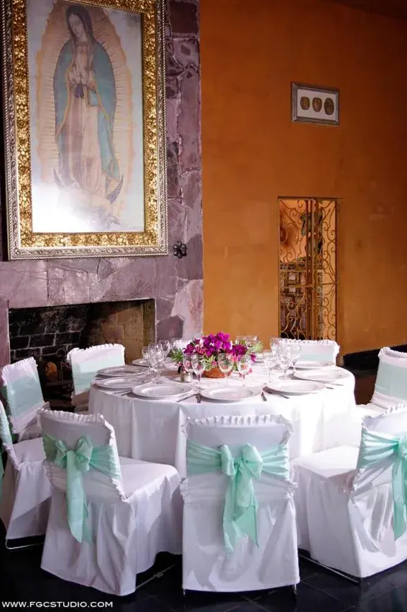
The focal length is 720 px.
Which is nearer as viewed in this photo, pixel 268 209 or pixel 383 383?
pixel 383 383

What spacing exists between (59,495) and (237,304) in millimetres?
4039

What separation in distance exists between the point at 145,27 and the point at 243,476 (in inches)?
169

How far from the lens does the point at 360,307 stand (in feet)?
26.9

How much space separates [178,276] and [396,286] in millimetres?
3354

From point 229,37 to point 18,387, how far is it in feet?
13.8

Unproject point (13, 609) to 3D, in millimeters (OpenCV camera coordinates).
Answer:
(-826, 1316, 3117)

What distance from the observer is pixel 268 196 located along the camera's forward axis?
723 cm

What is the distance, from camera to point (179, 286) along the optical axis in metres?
6.43

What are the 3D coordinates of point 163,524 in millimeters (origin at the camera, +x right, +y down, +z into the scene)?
(-194, 1060, 3495)

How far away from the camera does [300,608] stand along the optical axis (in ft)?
10.2

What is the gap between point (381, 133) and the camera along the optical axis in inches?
324

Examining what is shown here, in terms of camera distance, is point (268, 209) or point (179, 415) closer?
point (179, 415)

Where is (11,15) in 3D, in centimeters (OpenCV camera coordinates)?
(-141, -213, 527)

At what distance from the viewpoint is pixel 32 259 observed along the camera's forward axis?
18.1ft

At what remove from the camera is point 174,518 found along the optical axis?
352 centimetres

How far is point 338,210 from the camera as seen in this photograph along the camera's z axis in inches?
312

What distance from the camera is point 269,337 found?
24.0ft

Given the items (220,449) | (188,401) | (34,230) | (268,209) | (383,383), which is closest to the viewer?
(220,449)

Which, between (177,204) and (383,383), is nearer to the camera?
(383,383)

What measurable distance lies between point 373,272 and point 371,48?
2507 mm

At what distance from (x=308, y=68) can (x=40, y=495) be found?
5.41 metres

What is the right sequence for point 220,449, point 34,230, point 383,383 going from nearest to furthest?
point 220,449 < point 383,383 < point 34,230
